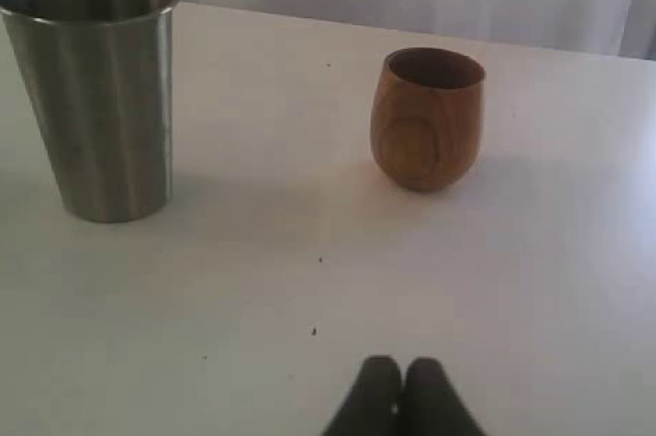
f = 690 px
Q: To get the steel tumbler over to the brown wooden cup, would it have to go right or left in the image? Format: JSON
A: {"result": "right"}
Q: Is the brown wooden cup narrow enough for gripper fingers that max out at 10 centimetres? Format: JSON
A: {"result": true}
